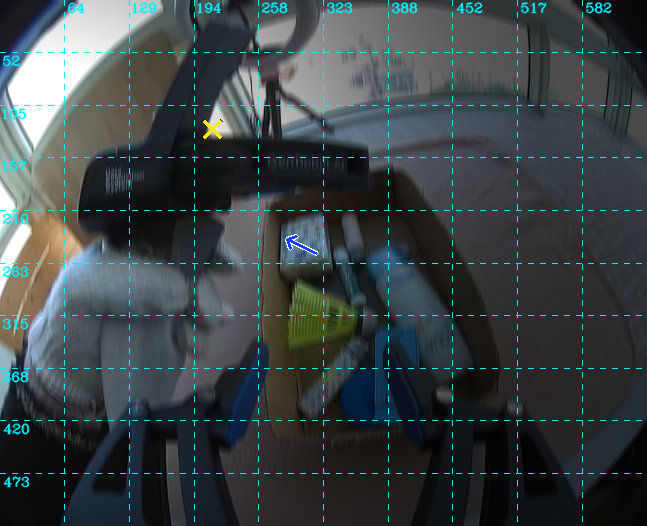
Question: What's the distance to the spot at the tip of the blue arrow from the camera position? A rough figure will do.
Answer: 11 inches

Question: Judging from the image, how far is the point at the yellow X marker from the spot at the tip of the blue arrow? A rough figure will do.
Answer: 18 inches

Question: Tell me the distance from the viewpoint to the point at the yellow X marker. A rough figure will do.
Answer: 19 inches

